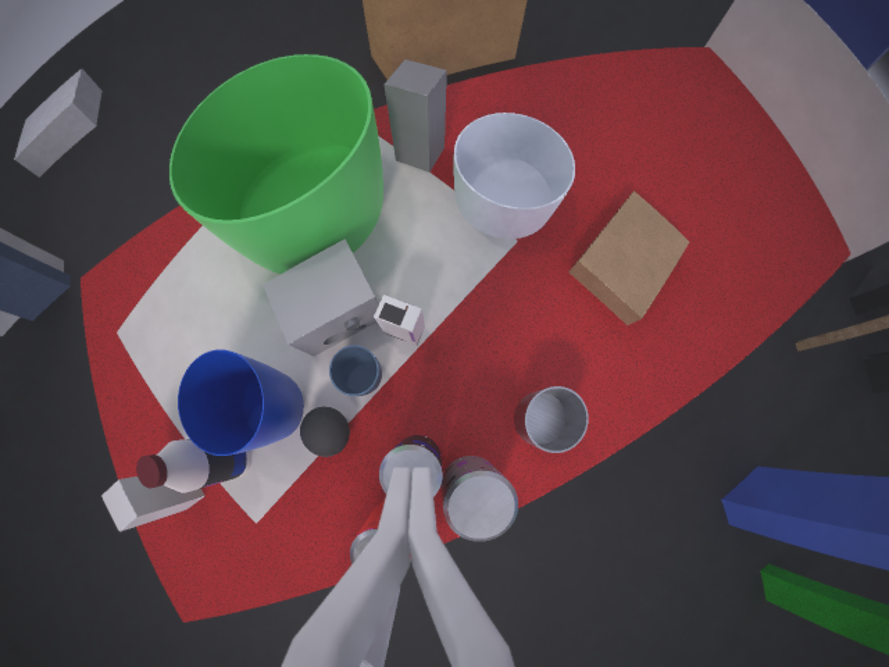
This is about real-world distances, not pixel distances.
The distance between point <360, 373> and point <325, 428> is 84 millimeters.
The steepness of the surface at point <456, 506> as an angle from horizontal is 1 degree.
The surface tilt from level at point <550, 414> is 0 degrees.
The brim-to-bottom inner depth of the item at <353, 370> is 45 millimeters.
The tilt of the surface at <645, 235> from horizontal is 0 degrees.
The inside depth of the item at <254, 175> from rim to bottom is 167 millimeters.
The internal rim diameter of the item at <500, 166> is 141 millimeters.
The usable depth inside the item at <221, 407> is 128 millimeters.
